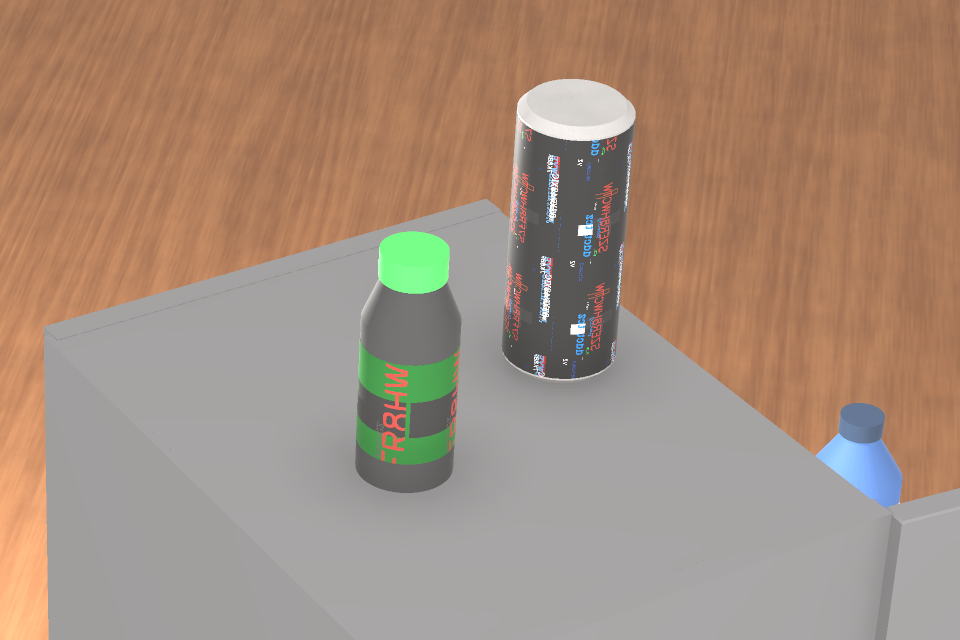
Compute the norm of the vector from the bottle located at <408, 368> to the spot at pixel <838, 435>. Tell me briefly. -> Somewhere around 3.0 feet.
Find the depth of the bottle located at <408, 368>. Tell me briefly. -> Around 5.0 feet.
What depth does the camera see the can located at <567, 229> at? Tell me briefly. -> Estimated at 5.2 feet.
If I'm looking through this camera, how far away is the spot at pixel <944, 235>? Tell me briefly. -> Somewhere near 9.5 feet.
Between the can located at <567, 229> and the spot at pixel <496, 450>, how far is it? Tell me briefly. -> About 0.3 feet apart.
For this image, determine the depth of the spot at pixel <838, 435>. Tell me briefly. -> Depth: 7.8 feet.
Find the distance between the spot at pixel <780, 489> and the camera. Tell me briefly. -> Approximately 5.1 feet.
